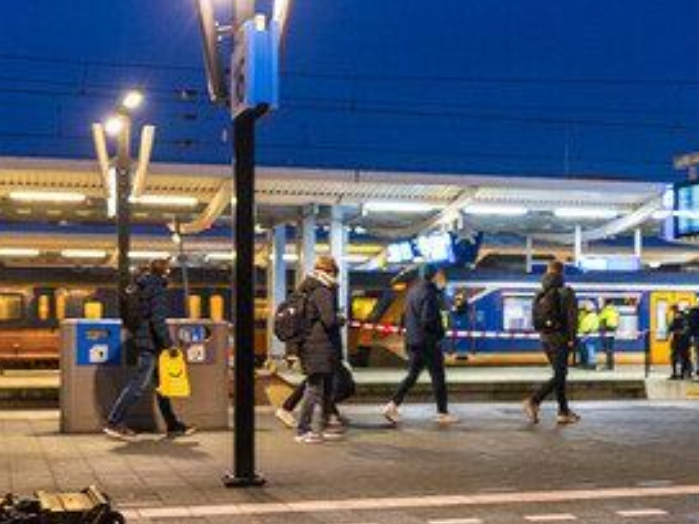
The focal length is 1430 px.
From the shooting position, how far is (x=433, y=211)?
2781cm

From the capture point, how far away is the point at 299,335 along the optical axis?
13129mm

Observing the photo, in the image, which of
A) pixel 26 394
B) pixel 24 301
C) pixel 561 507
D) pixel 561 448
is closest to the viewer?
pixel 561 507

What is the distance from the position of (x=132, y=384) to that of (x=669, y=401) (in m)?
8.36

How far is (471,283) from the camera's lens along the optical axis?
30.2 metres

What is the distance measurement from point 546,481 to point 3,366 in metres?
20.0

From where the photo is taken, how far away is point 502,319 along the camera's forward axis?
2986 centimetres

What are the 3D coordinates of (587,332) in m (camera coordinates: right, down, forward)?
(5.09, 1.52, 30.30)

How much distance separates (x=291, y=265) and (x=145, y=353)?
70.7ft

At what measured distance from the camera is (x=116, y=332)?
14.6 m

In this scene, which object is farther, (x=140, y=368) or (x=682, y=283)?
(x=682, y=283)

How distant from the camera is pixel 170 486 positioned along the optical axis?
1020 centimetres

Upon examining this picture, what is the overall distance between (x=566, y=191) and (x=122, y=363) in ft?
42.7

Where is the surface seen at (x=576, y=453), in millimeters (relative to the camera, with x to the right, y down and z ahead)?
(1984, 1671, 12376)

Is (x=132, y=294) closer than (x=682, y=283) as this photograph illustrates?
Yes

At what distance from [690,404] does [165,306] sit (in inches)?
317

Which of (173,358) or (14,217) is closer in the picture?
(173,358)

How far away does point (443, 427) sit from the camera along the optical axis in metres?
14.9

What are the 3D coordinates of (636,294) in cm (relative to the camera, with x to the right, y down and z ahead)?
(635, 72, 3124)

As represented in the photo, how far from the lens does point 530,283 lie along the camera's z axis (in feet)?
99.6

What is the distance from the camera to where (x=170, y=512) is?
890 cm

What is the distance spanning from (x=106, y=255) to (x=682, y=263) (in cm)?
1504

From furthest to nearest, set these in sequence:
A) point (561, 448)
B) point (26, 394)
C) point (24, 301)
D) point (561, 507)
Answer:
1. point (24, 301)
2. point (26, 394)
3. point (561, 448)
4. point (561, 507)
